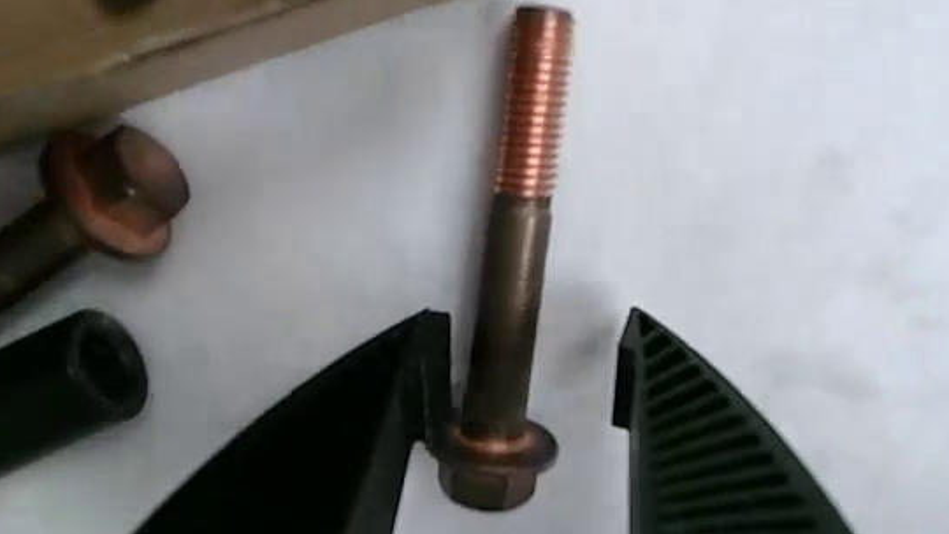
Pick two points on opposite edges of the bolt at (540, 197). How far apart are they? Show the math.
Real span ~ 8.5 cm
Endpoints: (483, 510), (573, 21)
Apparent span = sqrt((573 - 483)**2 + (510 - 21)**2) = 497 px
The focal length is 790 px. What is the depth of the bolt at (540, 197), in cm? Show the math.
Distance from the camera = focal length * real span / apparent span = 790 * 8.5 / 497 = 13.5 cm
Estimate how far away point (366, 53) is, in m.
0.137
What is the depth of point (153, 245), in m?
0.138
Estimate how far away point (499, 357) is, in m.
0.139
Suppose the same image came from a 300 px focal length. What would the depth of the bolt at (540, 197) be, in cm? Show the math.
Distance from the camera = focal length * real span / apparent span = 300 * 8.5 / 497 = 5.1 cm
